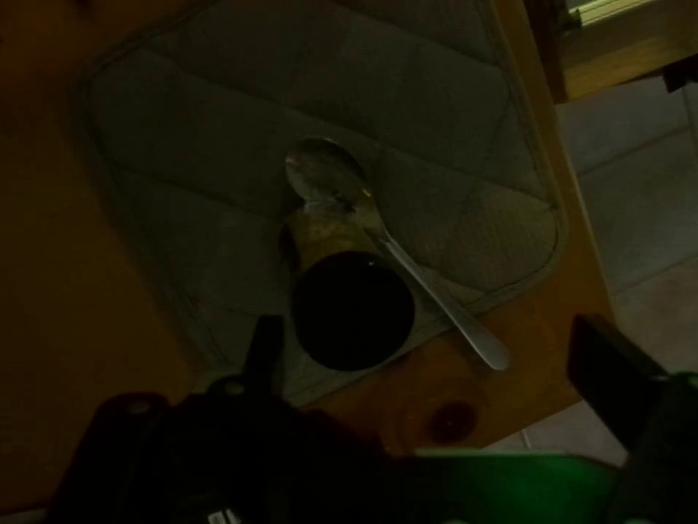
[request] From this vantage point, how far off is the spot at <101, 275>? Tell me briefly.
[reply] 27.0cm.
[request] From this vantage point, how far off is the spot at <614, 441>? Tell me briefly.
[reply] 140.7cm.
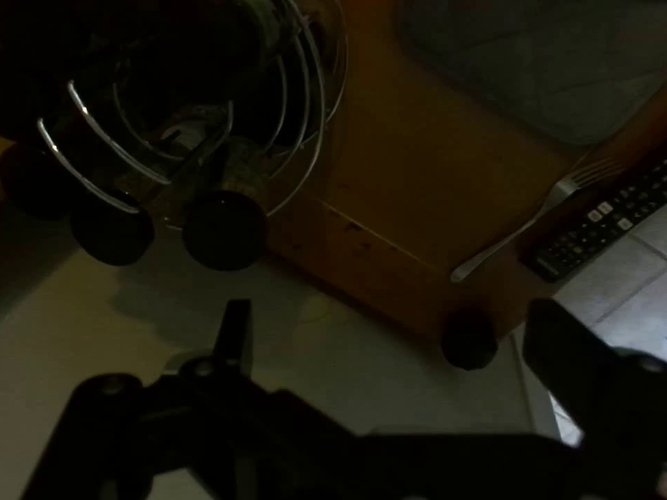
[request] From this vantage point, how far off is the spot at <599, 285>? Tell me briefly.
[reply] 147.4cm.
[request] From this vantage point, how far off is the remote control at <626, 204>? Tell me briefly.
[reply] 45.0cm.
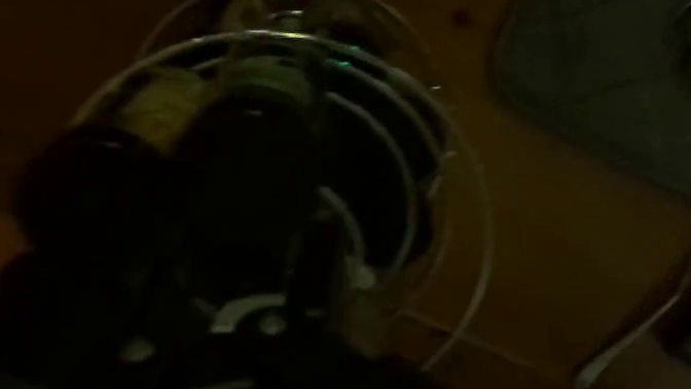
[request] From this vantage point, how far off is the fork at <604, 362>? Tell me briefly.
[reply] 55.1cm.
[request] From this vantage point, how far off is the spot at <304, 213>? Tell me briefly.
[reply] 23.4cm.
